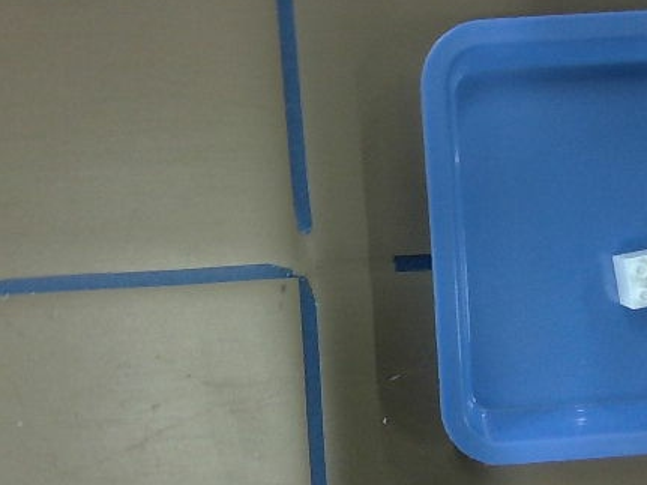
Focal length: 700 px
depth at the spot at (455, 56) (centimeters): 39.6
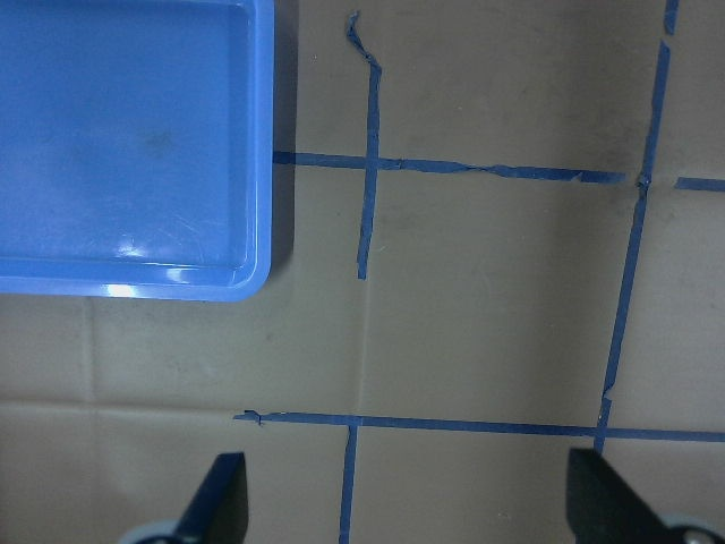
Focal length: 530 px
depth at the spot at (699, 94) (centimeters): 44.1
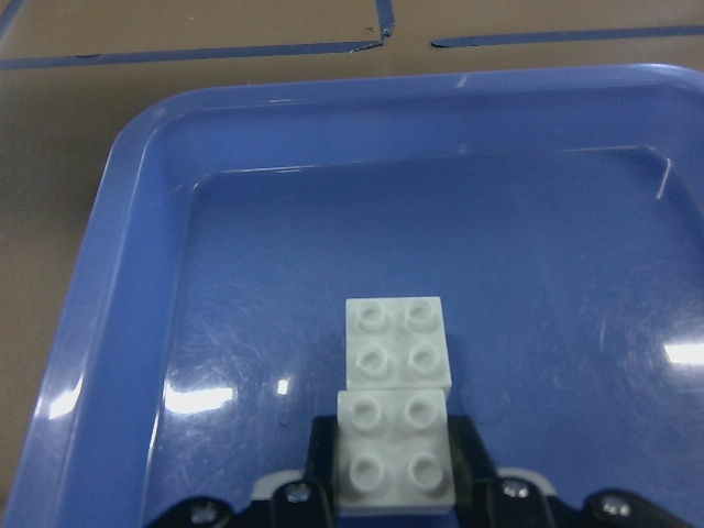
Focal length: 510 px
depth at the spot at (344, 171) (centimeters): 23.4
